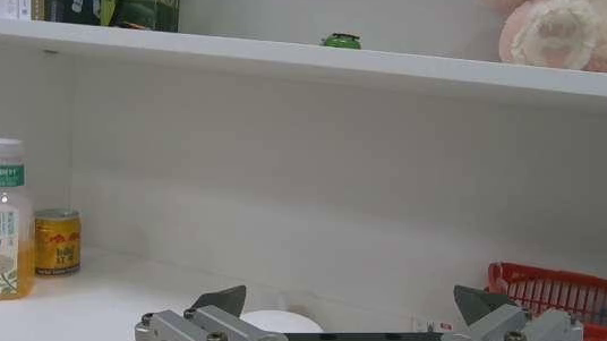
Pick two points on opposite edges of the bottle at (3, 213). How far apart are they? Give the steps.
Physical size ≈ 20.8 cm
Edge pixels: (3, 138), (3, 300)
Apparent size = 300 - 138 = 162 px
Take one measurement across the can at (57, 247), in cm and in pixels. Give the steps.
Physical size ≈ 9.6 cm
Edge pixels: (57, 209), (57, 274)
Apparent size = 274 - 209 = 65 px
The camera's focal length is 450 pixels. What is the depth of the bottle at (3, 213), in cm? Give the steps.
Depth = focal length × physical size / apparent size = 450 × 20.8 / 162 = 57.8 cm
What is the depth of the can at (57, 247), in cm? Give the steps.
Depth = focal length × physical size / apparent size = 450 × 9.6 / 65 = 66.5 cm
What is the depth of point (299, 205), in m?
0.687
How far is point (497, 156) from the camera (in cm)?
60.5
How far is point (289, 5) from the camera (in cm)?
65.2
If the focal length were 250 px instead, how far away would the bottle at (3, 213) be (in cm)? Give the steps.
Depth = focal length × physical size / apparent size = 250 × 20.8 / 162 = 32.1 cm
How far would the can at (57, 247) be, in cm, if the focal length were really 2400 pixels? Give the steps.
Depth = focal length × physical size / apparent size = 2400 × 9.6 / 65 = 354.5 cm
